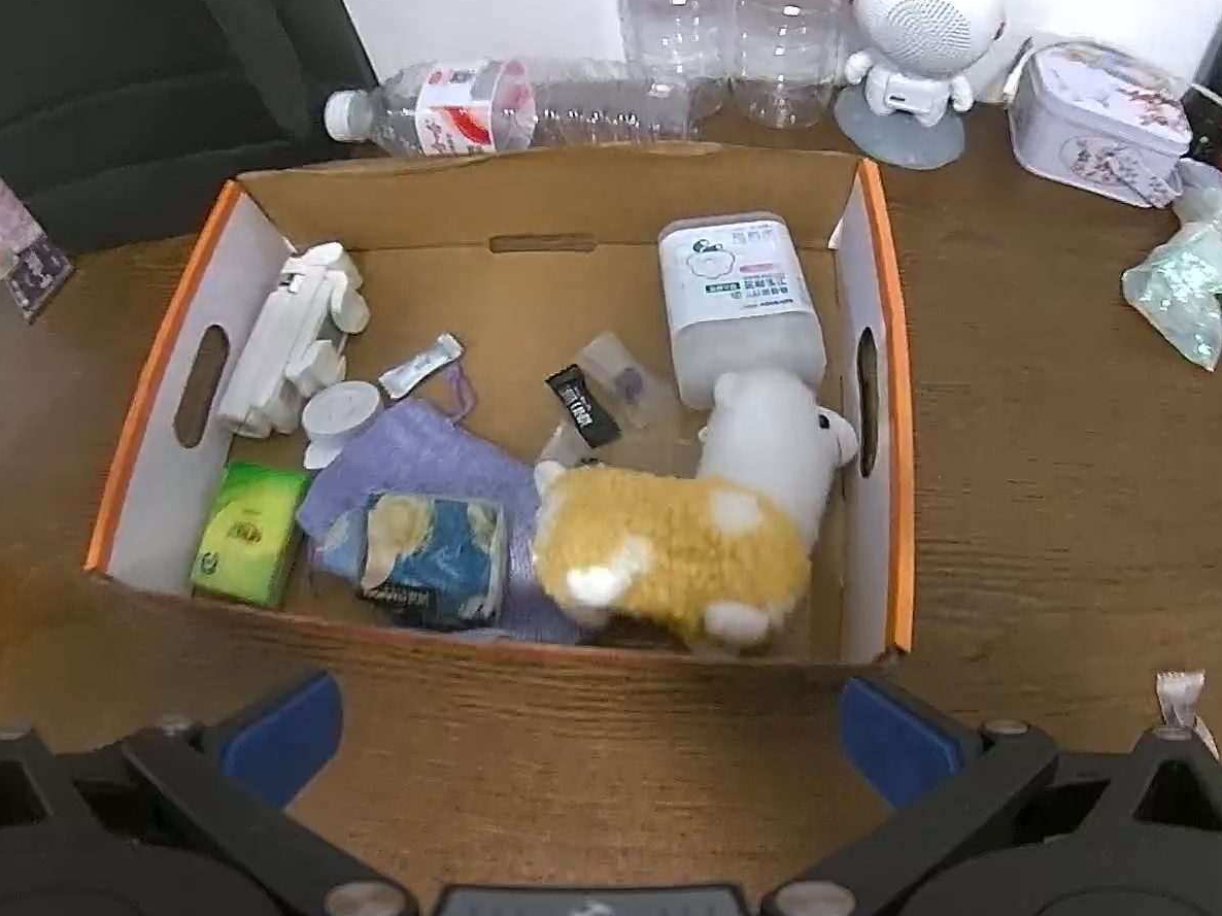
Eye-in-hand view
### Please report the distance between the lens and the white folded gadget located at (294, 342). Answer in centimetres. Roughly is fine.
37 cm

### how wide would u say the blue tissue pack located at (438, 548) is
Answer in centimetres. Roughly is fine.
5 cm

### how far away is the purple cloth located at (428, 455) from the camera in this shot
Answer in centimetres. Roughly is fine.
35 cm

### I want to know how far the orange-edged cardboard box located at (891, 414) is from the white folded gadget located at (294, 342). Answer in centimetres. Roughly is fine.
29 cm

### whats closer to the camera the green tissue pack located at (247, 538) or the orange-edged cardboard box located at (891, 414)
the orange-edged cardboard box

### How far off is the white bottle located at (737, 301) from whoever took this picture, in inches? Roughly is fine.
13 in

